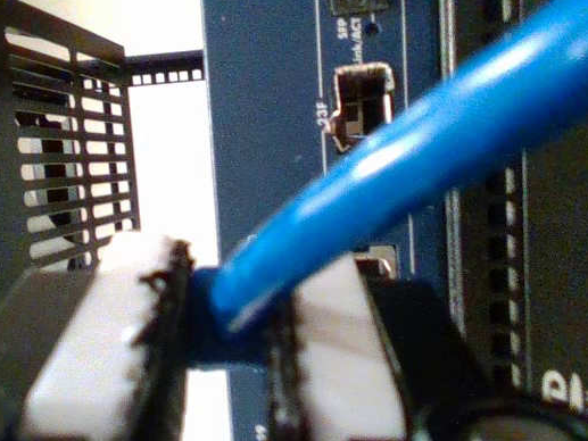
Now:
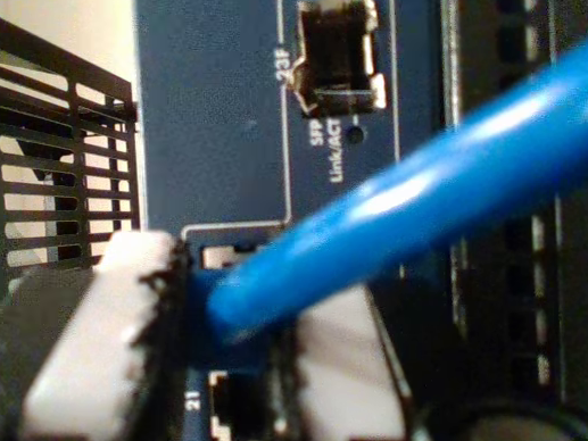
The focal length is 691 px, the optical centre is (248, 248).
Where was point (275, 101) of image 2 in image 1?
[317, 142]
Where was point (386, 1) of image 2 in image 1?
[400, 69]
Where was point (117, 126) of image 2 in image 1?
[113, 90]
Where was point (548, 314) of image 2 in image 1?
[517, 302]
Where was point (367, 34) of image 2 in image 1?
[387, 94]
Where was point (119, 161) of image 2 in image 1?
[116, 124]
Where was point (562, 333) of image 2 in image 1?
[526, 316]
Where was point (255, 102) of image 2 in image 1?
[301, 142]
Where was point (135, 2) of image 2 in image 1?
[207, 64]
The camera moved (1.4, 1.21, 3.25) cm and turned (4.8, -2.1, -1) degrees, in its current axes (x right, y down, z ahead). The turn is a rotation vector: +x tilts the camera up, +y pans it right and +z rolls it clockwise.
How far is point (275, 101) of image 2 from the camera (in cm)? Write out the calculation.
Same point in image 1: (317, 142)
Lens distortion: small
Corrected for the turn = (317, 142) rotated by (-4.8, 2.1, 1) degrees = (343, 202)
Disparity in y = 202 - 101 = 101 px
Pixels from centre = 202 - 248 = -46 px
Depth = (focal length · move down - pixels from centre · move ahead) / disparity = (691 · 1.21 - (-46) · 3.25) / 101 = (836.11 - (-149.5)) / 101 = 985.61 / 101 = 9.8 cm
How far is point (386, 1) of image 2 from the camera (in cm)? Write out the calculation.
Same point in image 1: (400, 69)
Lens distortion: small
Corrected for the turn = (400, 69) rotated by (-4.8, 2.1, 1) degrees = (426, 131)
Disparity in y = 131 - 1 = 130 px
Pixels from centre = 131 - 248 = -117 px
Depth = (focal length · move down - pixels from centre · move ahead) / disparity = (691 · 1.21 - (-117) · 3.25) / 130 = (836.11 - (-380.25)) / 130 = 1216.36 / 130 = 9.4 cm
